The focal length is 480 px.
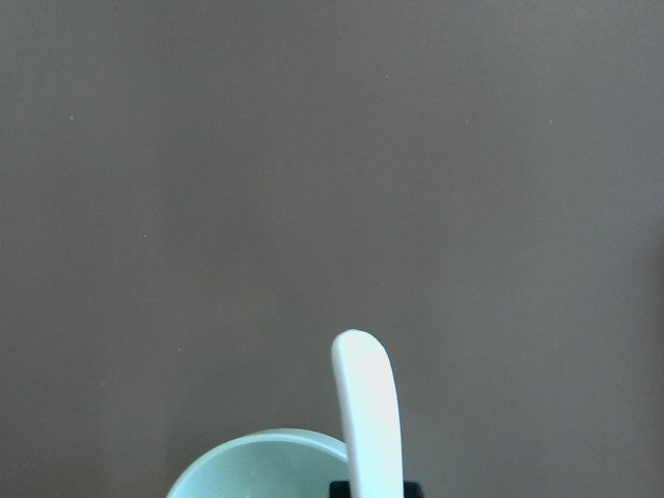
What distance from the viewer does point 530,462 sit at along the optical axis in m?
0.259

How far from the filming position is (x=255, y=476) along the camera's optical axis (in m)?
0.266

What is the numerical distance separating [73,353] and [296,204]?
0.179 meters

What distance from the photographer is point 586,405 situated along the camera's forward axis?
0.835ft

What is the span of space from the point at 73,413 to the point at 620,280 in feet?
1.119

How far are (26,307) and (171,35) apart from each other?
0.673ft

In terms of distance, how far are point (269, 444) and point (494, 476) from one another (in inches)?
4.92

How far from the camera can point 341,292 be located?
281 mm

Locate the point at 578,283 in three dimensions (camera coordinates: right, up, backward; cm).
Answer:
(13.1, -1.9, -25.7)

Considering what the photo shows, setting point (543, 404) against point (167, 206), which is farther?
point (167, 206)

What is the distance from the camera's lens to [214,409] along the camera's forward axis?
295mm

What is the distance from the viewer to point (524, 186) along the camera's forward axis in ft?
0.863

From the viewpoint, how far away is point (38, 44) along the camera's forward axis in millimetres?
326

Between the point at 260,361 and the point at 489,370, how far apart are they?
5.20 inches

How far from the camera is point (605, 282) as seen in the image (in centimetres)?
25.4

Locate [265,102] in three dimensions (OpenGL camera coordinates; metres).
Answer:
(-0.042, 0.089, -0.293)

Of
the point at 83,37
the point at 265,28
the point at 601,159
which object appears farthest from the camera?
the point at 83,37

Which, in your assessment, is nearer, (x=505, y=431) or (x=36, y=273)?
(x=505, y=431)

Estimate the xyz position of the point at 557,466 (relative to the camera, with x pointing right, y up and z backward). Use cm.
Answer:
(12.0, -11.7, -25.6)

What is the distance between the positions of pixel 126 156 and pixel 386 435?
267 millimetres

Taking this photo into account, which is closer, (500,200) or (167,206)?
(500,200)

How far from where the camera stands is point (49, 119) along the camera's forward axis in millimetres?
323

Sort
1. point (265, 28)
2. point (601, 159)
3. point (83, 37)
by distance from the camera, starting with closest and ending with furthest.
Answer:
point (601, 159) → point (265, 28) → point (83, 37)
